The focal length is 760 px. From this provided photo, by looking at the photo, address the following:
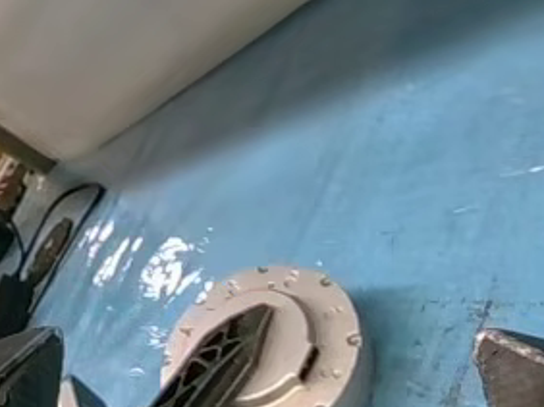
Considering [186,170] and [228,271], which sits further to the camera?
[186,170]

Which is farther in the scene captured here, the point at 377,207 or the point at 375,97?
the point at 375,97

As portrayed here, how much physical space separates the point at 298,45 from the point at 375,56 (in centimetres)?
14.5

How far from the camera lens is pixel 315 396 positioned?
30.7 cm

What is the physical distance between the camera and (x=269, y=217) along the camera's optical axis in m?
0.512

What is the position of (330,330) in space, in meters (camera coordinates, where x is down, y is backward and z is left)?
(0.054, -0.323, -0.025)

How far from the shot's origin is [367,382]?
1.054 ft

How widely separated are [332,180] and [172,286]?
0.564 feet

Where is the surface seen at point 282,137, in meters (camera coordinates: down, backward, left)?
(-0.046, -0.571, -0.007)

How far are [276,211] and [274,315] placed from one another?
0.181m

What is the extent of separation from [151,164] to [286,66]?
21.9 centimetres

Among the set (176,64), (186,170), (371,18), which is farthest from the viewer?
(176,64)

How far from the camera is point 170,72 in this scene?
0.855 m

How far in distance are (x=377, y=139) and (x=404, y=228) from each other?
0.092m

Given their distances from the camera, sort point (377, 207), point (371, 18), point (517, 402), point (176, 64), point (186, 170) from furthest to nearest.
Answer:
point (176, 64) → point (186, 170) → point (371, 18) → point (377, 207) → point (517, 402)

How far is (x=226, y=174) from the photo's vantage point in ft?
2.036

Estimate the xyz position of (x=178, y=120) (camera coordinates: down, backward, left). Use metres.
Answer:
(-0.087, -0.824, 0.100)

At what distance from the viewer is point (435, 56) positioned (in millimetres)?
462

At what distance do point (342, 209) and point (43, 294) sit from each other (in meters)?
0.538

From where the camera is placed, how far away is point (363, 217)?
1.376 ft

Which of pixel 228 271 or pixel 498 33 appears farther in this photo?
pixel 228 271

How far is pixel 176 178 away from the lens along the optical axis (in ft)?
2.345

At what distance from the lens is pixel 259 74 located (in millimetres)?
703
